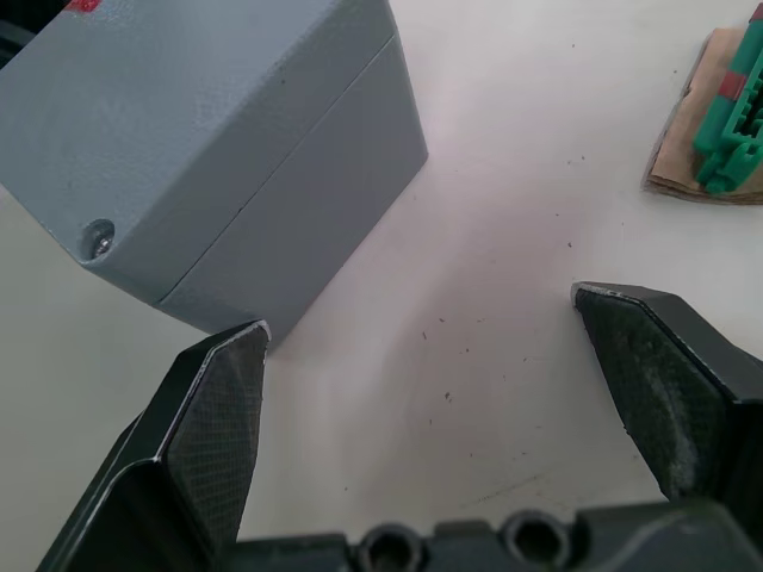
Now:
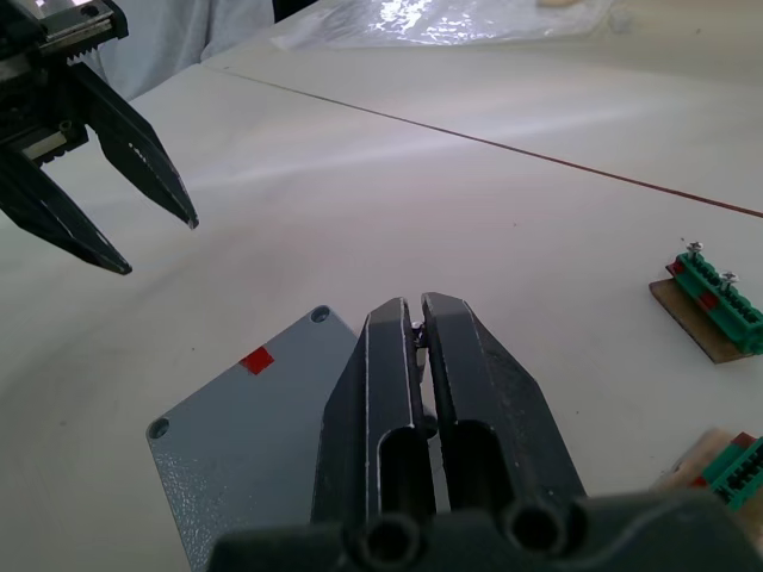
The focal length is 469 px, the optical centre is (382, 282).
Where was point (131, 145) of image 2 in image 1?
out of view
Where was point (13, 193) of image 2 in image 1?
out of view
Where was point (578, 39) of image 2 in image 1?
out of view
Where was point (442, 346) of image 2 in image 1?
on the gripper
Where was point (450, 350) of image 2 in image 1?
on the gripper
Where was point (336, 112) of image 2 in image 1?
out of view
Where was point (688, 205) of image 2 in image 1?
out of view
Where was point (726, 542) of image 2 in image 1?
on the gripper
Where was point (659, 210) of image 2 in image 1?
out of view
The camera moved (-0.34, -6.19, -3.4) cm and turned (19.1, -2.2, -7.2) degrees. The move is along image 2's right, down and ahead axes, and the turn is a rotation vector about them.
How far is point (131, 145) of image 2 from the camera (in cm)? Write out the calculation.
In image 1: out of view, so can't triangulate
Depth by eye ≈ 17.4 cm
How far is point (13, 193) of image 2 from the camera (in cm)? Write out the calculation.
In image 1: out of view, so can't triangulate
Depth by eye ≈ 14.1 cm
